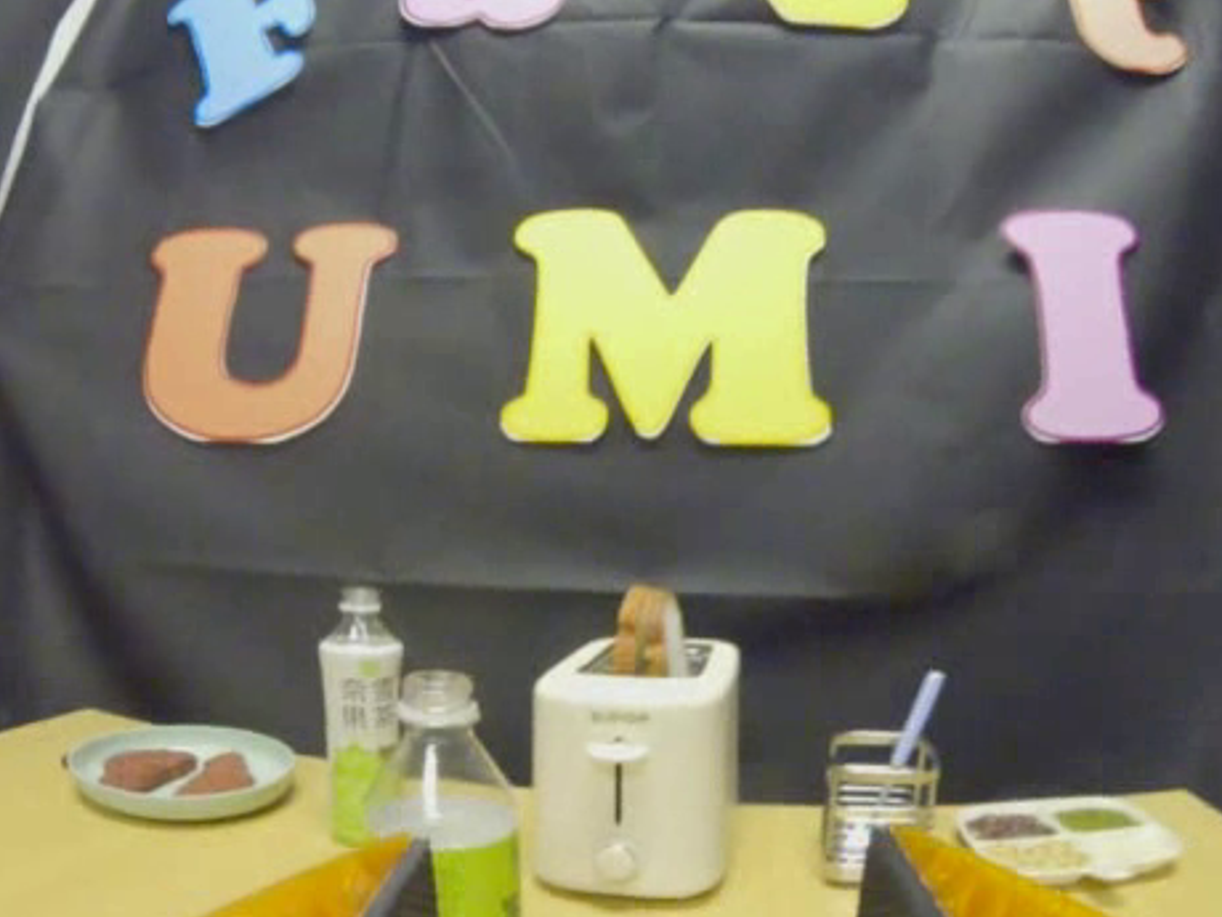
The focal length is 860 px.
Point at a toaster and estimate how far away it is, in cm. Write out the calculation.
Pixel: (636, 766)
Opposite edges: (534, 765), (736, 770)
Size in pixels = sqrt((736 - 534)^2 + (770 - 765)^2) = 202 px
True size ≈ 13.1 cm
Distance from the camera = focal length * true size / size in pixels = 860 * 13.1 / 202 = 55.8 cm
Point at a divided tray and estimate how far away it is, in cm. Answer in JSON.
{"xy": [1066, 838], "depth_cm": 53.1}
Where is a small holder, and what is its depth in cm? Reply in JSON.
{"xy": [877, 801], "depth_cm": 55.4}
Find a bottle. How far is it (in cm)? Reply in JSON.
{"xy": [463, 899], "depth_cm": 28.3}
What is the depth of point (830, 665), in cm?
78.6
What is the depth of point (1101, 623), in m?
0.75
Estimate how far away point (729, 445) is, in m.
0.81
